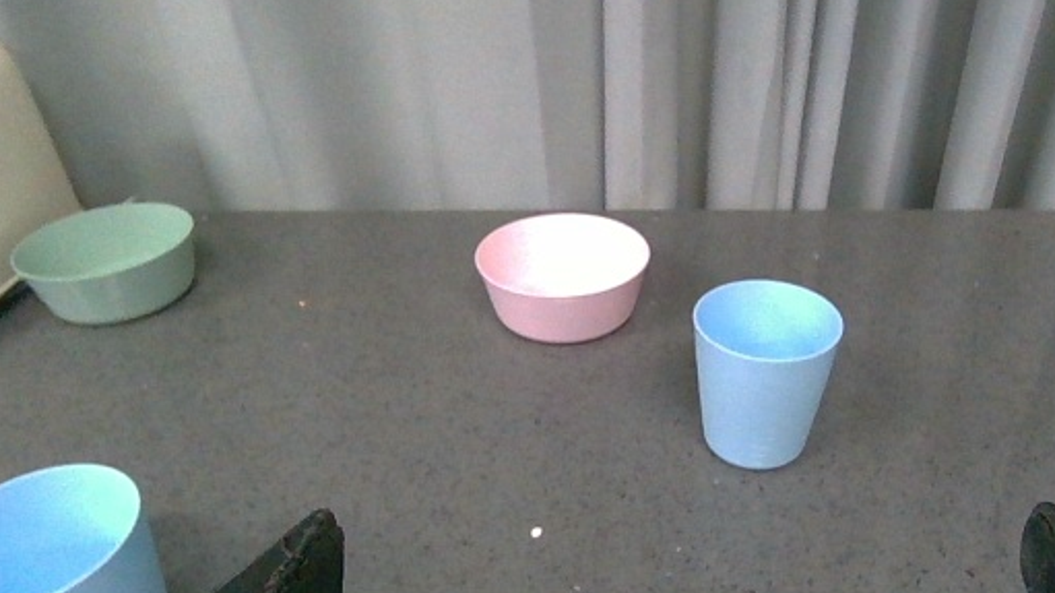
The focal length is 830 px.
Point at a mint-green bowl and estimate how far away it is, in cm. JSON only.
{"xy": [137, 273], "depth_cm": 58.7}
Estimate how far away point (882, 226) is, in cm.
74.3
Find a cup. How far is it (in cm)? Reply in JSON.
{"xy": [764, 333], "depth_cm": 47.3}
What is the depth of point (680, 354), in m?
0.56
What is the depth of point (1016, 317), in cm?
60.2
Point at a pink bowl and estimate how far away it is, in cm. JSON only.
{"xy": [562, 273], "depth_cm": 63.9}
